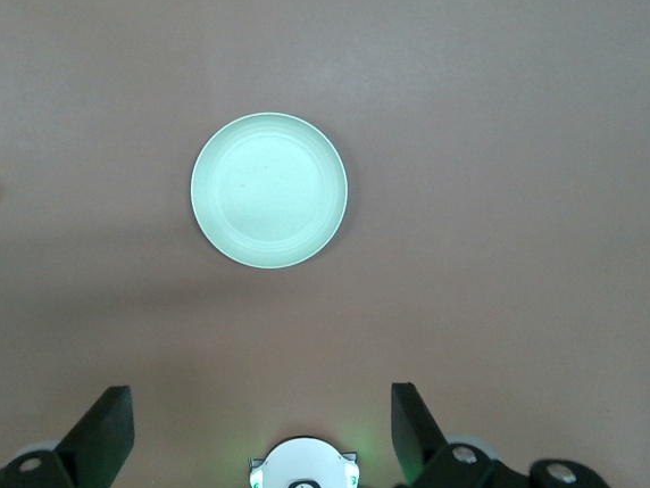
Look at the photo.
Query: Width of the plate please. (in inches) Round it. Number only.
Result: 9
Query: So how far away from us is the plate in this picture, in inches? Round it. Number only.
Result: 26
